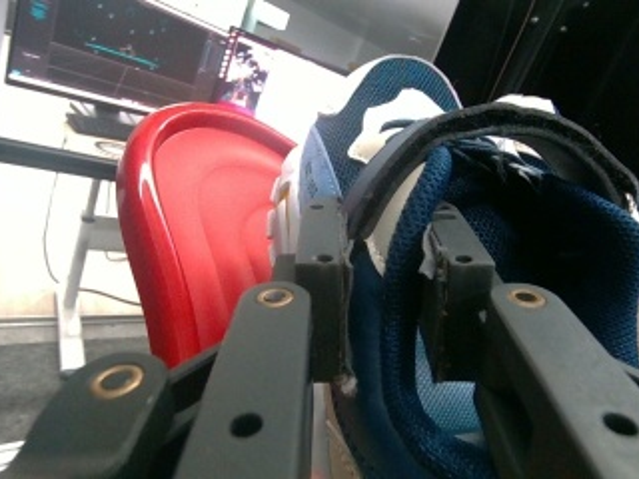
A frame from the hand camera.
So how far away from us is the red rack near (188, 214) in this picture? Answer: 21.2 cm
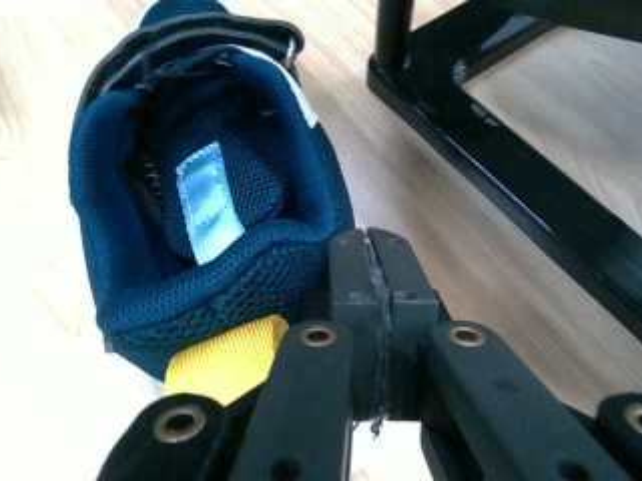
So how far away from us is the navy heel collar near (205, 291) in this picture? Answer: 10.4 cm
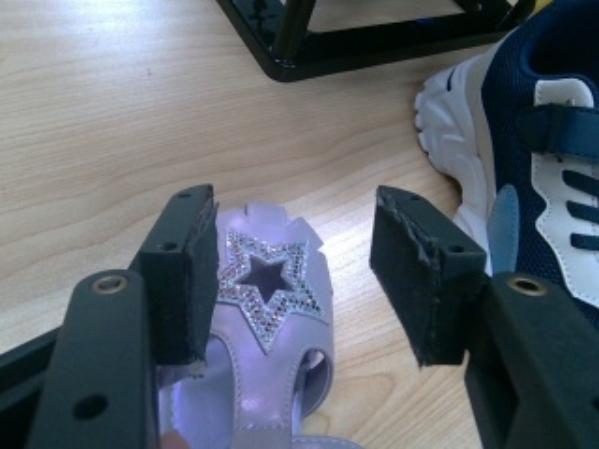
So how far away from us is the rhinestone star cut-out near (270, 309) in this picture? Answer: 13.1 cm
